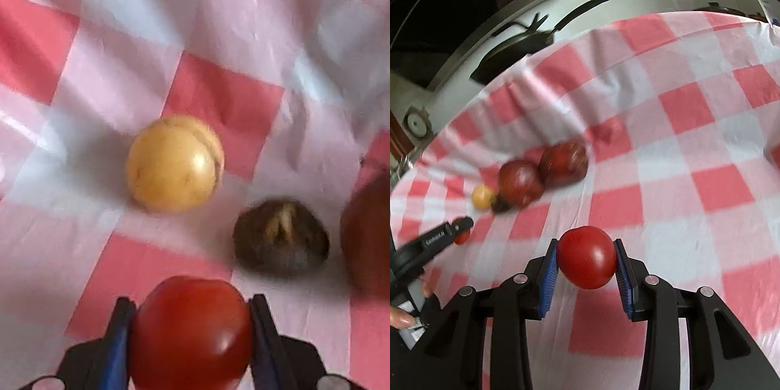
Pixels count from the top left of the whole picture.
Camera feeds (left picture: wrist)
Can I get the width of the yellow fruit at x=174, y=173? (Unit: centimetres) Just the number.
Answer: 4.4
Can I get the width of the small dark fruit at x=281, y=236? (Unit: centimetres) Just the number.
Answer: 4.3
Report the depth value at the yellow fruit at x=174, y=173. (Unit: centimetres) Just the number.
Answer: 17.6
